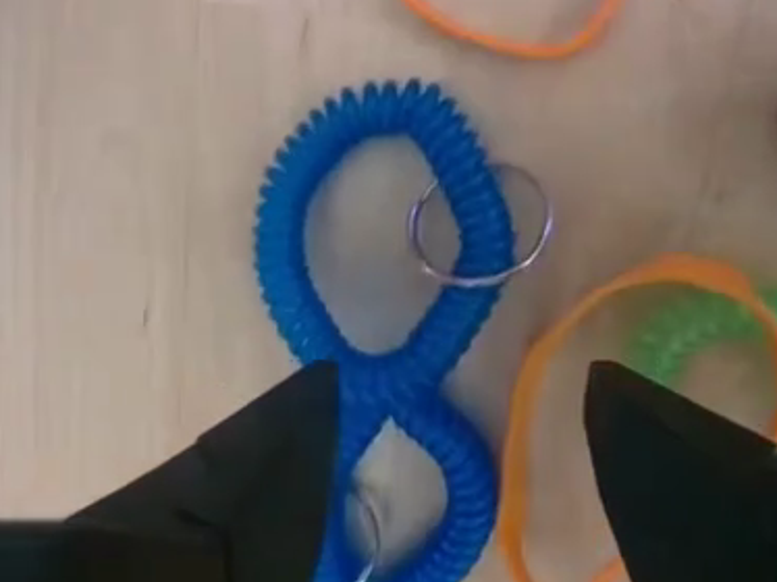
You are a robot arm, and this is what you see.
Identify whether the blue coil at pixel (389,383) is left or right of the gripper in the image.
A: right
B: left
B
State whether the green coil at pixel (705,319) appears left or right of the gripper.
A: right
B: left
A
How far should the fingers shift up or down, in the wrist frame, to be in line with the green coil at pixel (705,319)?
up: 0.8cm
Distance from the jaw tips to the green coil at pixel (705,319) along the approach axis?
1.0cm
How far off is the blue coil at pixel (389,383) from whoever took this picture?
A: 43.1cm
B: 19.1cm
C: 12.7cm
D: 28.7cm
C
